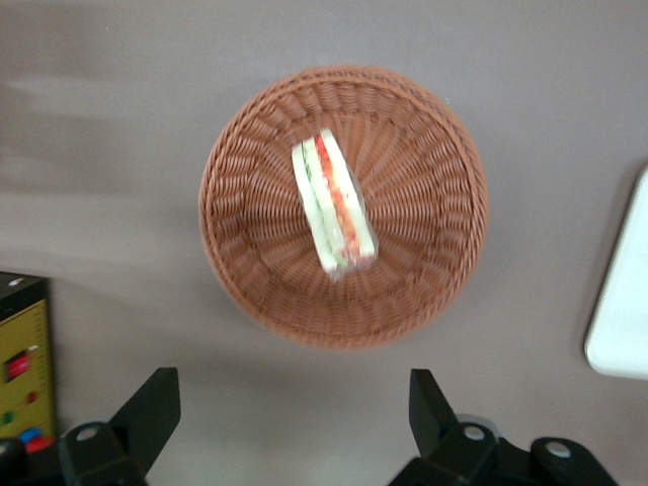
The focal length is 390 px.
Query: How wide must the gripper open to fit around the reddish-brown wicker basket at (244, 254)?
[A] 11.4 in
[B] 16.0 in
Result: A
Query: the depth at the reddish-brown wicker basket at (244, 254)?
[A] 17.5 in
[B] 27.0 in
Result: A
